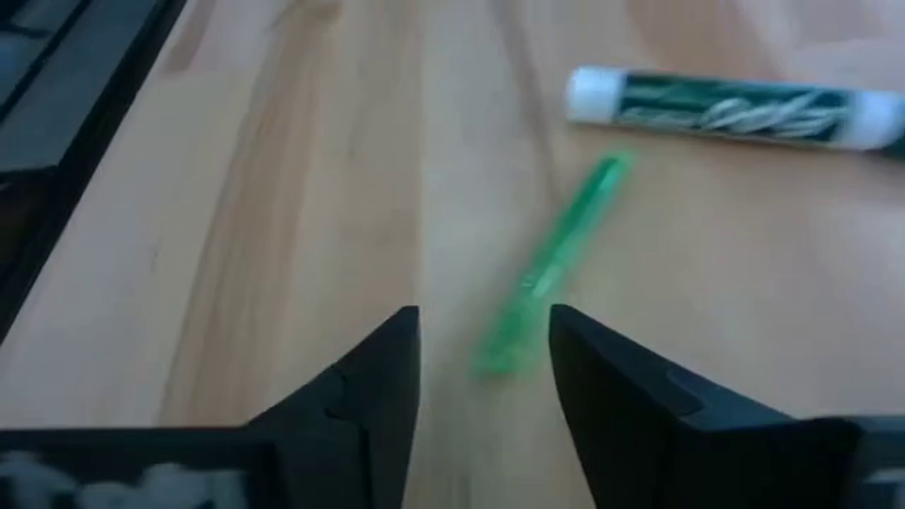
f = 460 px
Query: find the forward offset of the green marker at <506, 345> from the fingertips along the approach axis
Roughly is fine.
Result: 1 centimetre.
